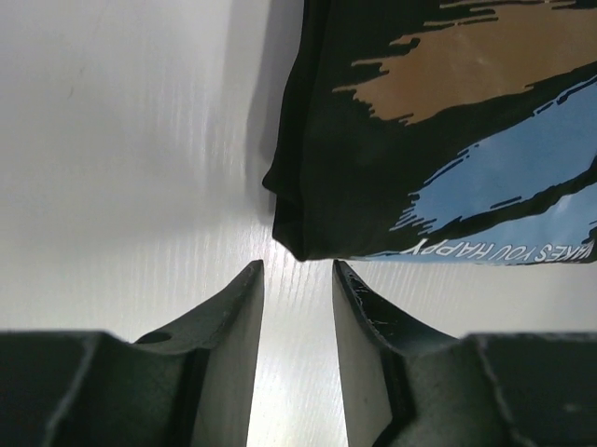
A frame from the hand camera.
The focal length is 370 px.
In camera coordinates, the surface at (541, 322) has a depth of 0.28 meters.
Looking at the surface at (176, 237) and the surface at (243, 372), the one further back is the surface at (176, 237).
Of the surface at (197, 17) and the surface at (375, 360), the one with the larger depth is the surface at (197, 17).
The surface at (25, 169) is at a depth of 0.13 meters.
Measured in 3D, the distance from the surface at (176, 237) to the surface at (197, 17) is 0.09 meters.
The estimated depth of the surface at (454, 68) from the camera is 0.15 meters.
